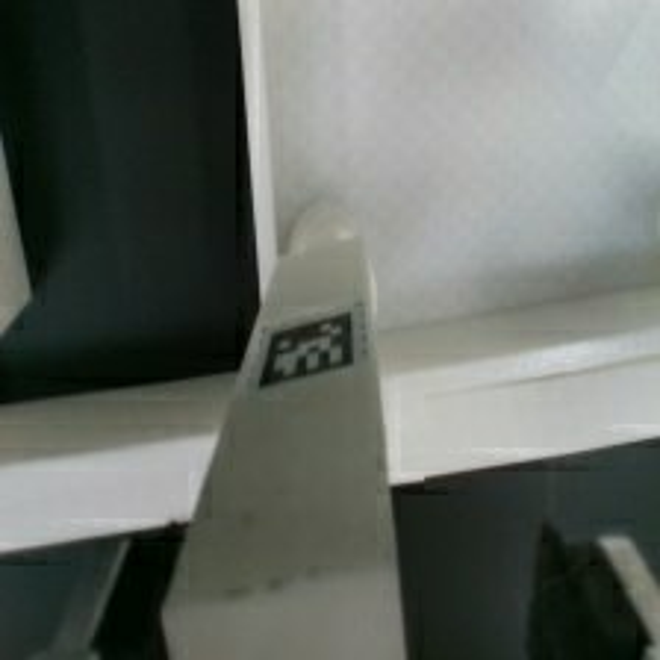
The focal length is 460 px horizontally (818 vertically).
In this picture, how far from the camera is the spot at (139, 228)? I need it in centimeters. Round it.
19
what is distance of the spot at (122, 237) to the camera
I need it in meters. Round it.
0.19
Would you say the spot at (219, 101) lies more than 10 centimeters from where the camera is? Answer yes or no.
yes
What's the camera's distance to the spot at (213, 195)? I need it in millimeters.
186
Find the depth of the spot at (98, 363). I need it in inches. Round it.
8
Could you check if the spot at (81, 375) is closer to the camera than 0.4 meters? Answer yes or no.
yes
